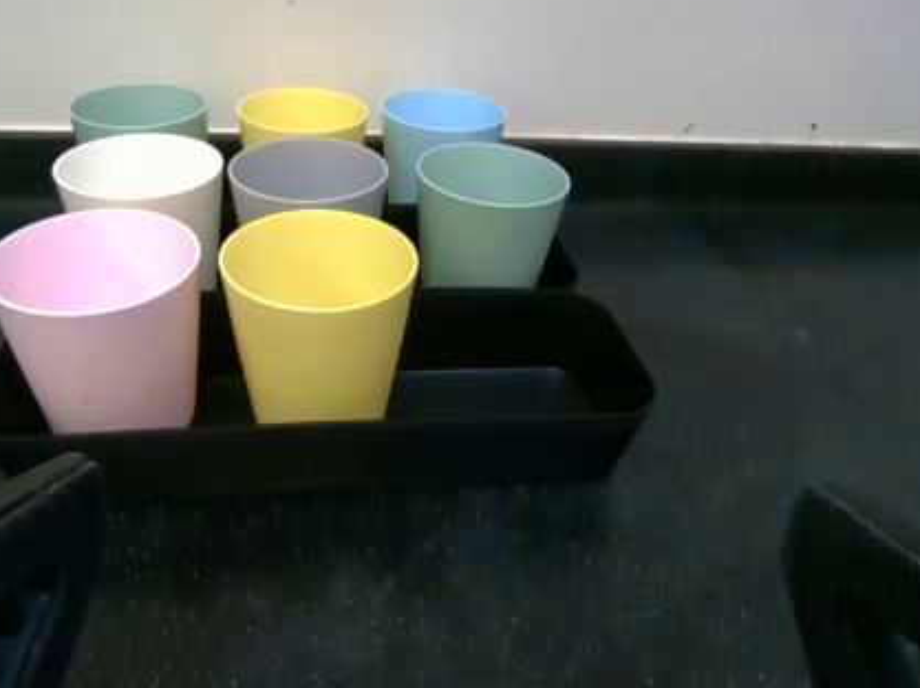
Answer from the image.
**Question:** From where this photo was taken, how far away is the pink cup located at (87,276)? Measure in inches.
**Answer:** 12.1 inches.

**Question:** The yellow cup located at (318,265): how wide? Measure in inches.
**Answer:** 2.7 inches.

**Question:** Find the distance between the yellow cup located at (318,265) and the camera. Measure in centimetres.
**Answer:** 32.8 centimetres.

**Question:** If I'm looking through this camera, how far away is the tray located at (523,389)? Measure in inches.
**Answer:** 14.3 inches.

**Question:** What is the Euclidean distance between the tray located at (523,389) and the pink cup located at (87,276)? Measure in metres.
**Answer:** 0.212 metres.

